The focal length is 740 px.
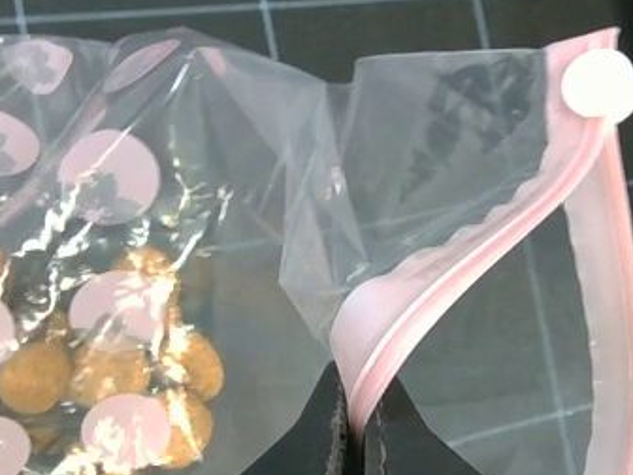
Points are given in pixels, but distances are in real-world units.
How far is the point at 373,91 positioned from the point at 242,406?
0.159m

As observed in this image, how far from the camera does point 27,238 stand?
0.307 m

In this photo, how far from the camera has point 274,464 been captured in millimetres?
95

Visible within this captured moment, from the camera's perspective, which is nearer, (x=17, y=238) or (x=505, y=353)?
(x=17, y=238)

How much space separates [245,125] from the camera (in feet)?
1.127

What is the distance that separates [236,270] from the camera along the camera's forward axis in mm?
325

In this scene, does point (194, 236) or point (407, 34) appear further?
point (407, 34)

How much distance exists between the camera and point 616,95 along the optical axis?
147mm

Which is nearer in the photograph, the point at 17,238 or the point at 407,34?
the point at 17,238

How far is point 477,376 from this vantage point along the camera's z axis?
346 millimetres

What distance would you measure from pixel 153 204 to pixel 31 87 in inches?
2.71

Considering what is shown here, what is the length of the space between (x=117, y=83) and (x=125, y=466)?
161mm

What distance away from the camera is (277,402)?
316 mm

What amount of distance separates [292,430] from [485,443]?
256 millimetres

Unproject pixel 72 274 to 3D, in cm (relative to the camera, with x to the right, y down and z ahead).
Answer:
(-9.8, 1.5, 30.7)

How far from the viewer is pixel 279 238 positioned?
33.5 cm

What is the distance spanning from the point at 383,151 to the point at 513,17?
0.104 m

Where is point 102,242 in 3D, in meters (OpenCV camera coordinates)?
(-0.087, 0.002, 0.313)

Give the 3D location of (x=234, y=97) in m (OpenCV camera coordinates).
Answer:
(-0.036, -0.063, 0.343)

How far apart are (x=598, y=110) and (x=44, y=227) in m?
0.234

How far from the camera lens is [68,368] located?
296mm
